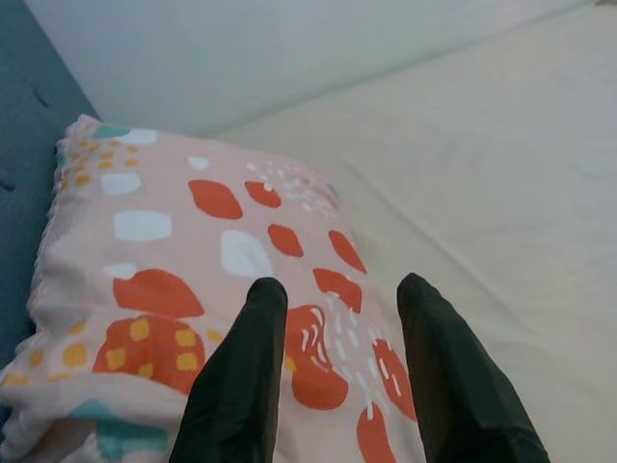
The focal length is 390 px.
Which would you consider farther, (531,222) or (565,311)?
(531,222)

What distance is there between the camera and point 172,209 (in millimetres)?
315

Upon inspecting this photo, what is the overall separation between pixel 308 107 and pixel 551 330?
625 millimetres

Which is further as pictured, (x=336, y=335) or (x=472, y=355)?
(x=336, y=335)

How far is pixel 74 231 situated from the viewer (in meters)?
0.27

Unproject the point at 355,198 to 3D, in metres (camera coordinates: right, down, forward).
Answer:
(0.066, -0.049, 0.601)

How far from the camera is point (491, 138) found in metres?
0.65

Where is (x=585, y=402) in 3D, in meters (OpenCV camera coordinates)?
(0.246, 0.155, 0.352)

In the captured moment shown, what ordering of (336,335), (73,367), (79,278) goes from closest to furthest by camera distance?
(73,367) → (79,278) → (336,335)

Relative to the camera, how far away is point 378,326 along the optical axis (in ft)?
1.10

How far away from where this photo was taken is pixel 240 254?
29.8cm

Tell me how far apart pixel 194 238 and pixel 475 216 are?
0.39 metres

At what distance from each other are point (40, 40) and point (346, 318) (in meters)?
0.60

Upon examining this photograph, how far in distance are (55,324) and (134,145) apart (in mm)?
246

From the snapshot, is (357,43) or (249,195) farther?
(357,43)

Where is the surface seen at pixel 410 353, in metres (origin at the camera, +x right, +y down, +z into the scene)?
(0.023, 0.029, 0.092)

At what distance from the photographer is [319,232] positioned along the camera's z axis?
1.306ft

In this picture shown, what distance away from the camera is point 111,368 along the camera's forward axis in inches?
6.85

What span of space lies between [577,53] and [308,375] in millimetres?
940

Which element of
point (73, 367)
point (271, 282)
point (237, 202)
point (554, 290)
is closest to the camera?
point (271, 282)

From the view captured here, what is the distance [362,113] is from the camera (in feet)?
2.59

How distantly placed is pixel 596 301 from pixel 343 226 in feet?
0.93

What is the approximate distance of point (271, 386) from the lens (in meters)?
0.07
